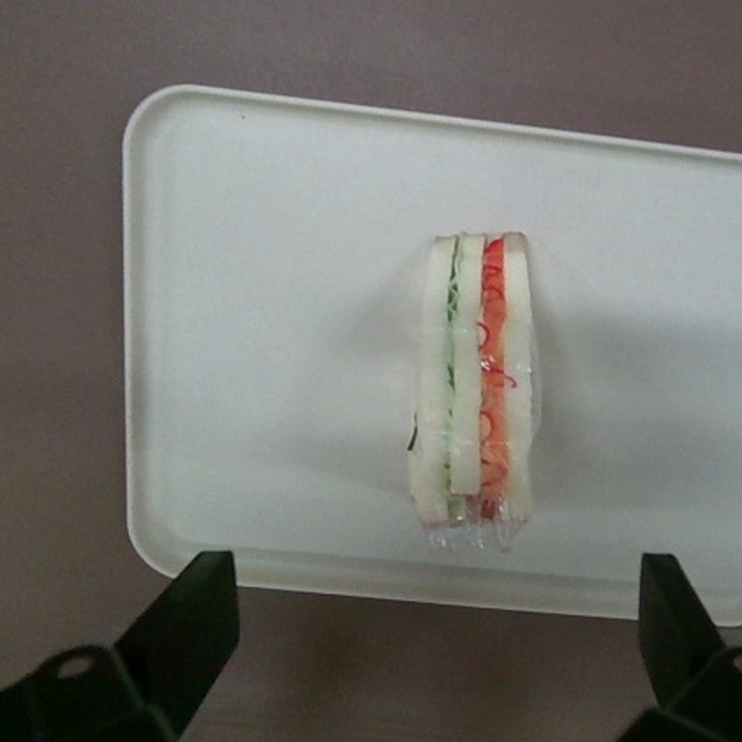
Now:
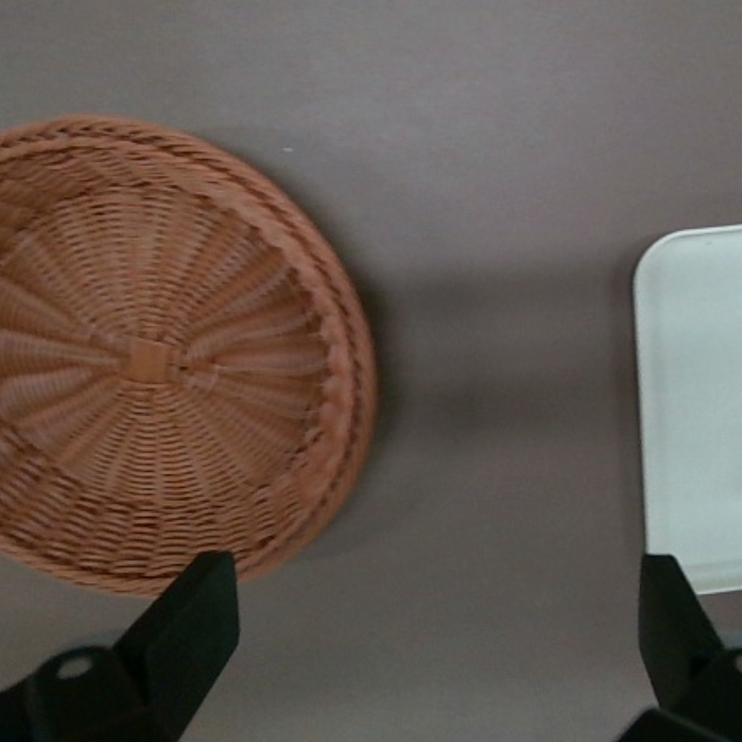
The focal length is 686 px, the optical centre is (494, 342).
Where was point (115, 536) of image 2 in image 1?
out of view
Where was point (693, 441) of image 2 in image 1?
[206, 379]
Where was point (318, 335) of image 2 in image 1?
out of view
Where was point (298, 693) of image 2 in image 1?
out of view
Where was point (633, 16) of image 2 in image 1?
out of view
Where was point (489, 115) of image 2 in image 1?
out of view
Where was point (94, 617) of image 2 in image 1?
out of view
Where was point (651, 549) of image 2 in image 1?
[142, 508]
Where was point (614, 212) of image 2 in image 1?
[117, 43]
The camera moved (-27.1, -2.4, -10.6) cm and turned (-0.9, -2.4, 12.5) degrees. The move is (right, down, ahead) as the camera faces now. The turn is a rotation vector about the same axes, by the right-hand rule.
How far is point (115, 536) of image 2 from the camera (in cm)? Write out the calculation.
In image 1: out of view, so can't triangulate
Depth by eye ≈ 44.9 cm
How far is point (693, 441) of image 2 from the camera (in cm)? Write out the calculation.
In image 1: (206, 379)
Lens distortion: small
Corrected for the turn = (206, 379) rotated by (0.9, 2.4, -12.5) degrees = (253, 425)
Parallax in x = 253 − 693 = -440 px
Pixels from centre = 253 − 494 = -241 px
Depth = (focal length × move right − pixels from centre × move ahead) / parallax = (686 × (-27.1) − (-241) × (-10.6)) / (-440) = (-18590.6 − 2554.6) / (-440) = -21145.2 / (-440) = 48.1 cm
